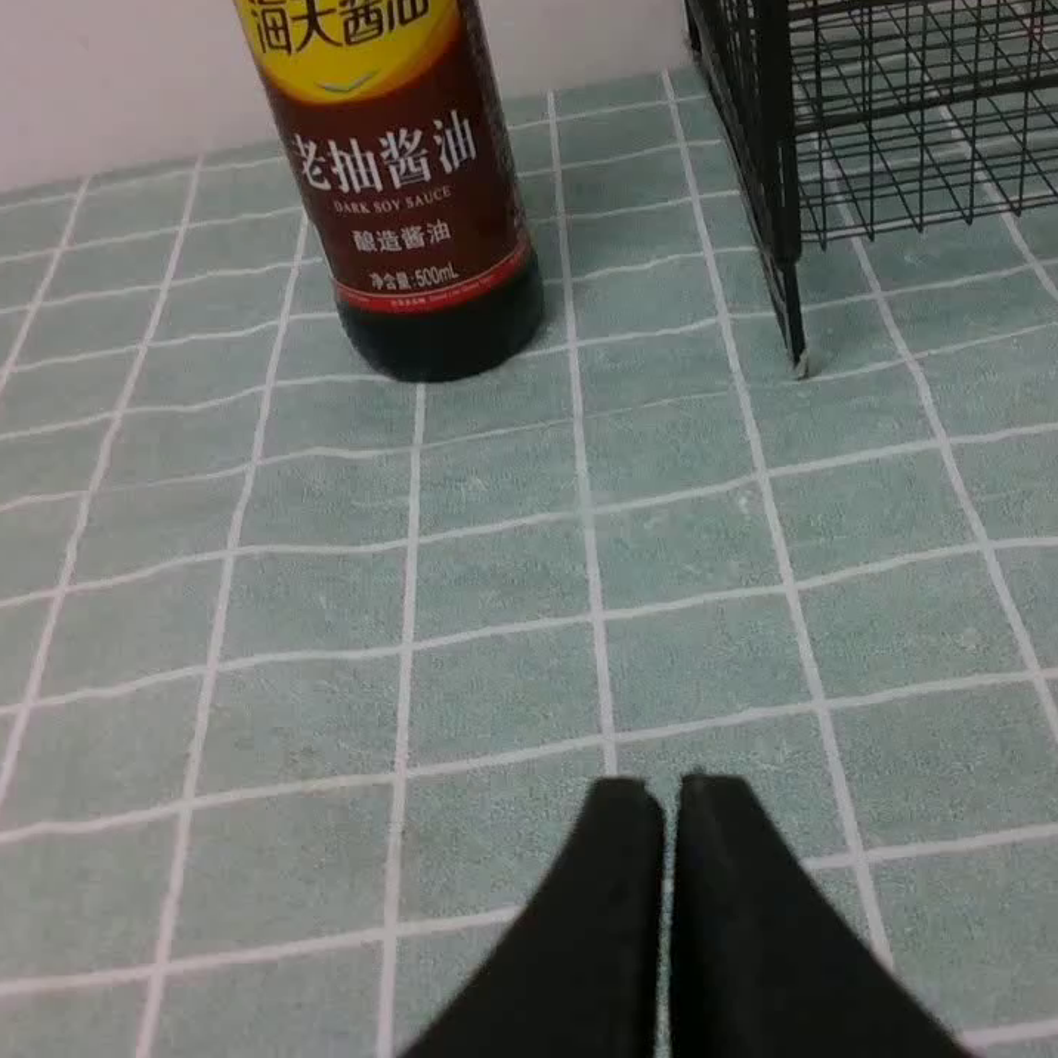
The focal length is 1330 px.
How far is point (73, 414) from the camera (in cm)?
41.4
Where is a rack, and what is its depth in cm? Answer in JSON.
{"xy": [924, 110], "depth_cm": 47.3}
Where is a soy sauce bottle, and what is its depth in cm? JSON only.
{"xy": [373, 58], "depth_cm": 32.8}
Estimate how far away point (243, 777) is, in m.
0.299
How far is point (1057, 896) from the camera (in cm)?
25.5
